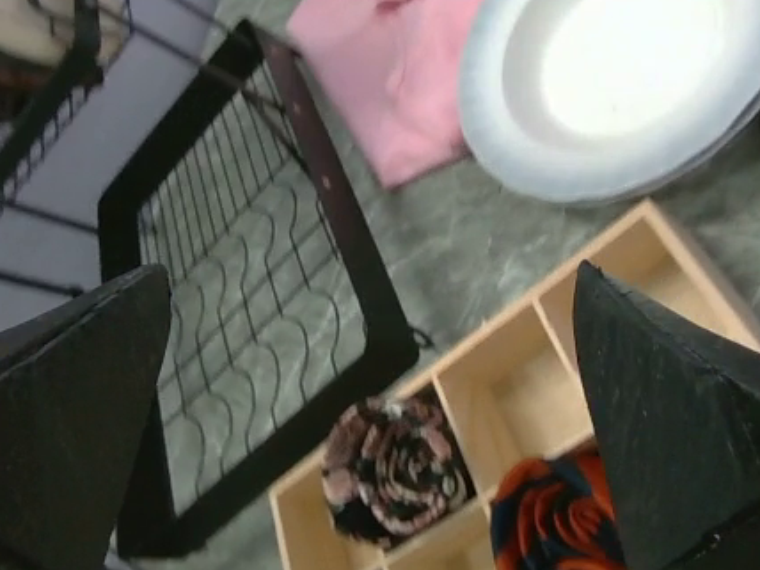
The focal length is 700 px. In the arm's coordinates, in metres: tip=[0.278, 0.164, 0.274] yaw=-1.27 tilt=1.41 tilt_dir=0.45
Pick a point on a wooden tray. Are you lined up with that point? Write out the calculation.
Wooden tray: pixel (510, 391)
Spot straight below the gripper: (753, 422)
Offset right in the image ≈ -0.140 m
Offset up in the image ≈ 0.036 m
Image right, in the arm's axes = (cos(yaw), sin(yaw)) = (cos(-1.27), sin(-1.27)) = (0.296, -0.955)
Image up, in the arm's axes = (-sin(yaw), cos(yaw)) = (0.955, 0.296)
Move = offset right * image right + offset up * image up = -0.140 * (0.296, -0.955) + 0.036 * (0.955, 0.296) = (-0.007, 0.144) m
New position = tip + move = (0.278, 0.164) + (-0.007, 0.144) = (0.271, 0.308) m
Length of the move = sqrt((-0.007)^2 + 0.144^2) = 0.144 m
Lined up (within 0.02 m)? 0.144 >= 0.02, so no
